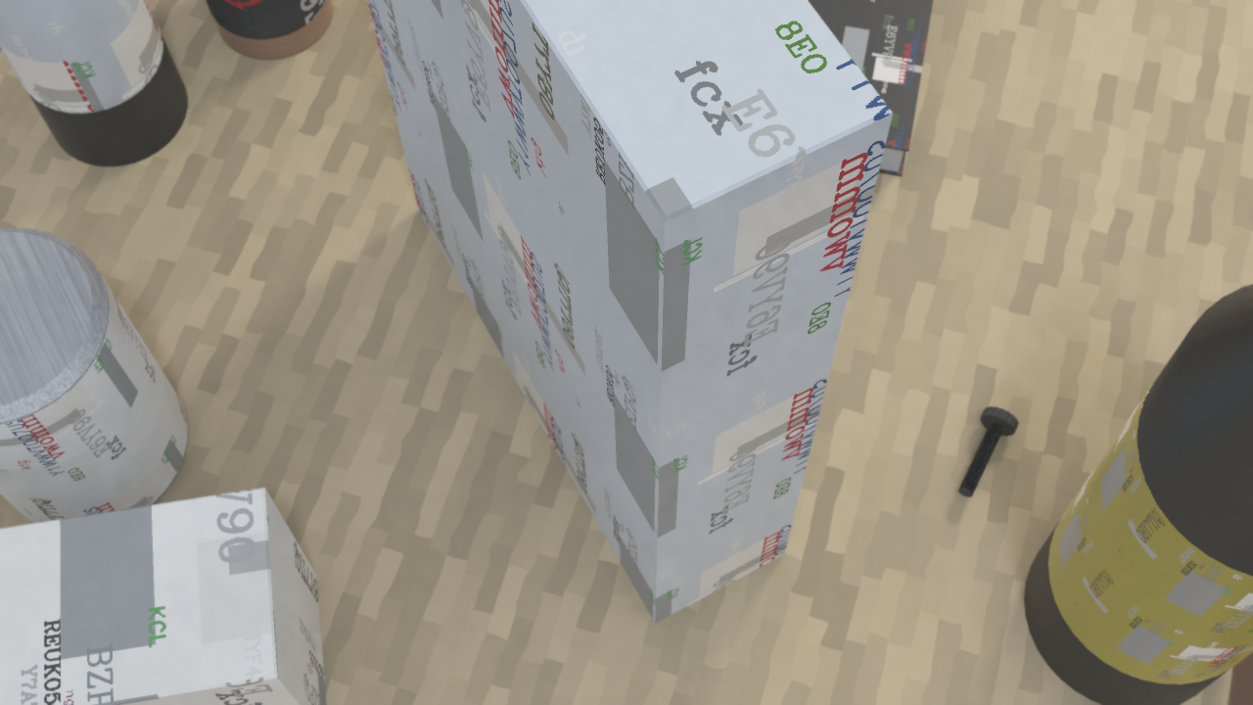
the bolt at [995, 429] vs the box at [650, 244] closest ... the box
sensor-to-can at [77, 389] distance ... 0.52 m
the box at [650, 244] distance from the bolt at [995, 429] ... 0.30 m
